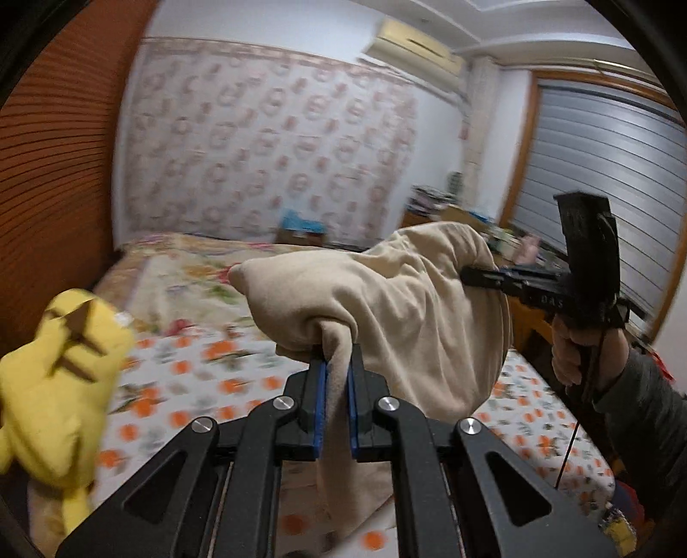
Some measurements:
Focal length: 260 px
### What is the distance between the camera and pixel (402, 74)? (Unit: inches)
63.1 in.

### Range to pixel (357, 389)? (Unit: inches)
3.5 in.

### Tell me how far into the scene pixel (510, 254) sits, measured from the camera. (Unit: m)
1.521 m.

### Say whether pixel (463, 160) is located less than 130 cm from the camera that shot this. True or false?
False.

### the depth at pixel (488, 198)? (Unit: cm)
182.2 cm.

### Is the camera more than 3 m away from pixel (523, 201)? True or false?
False.

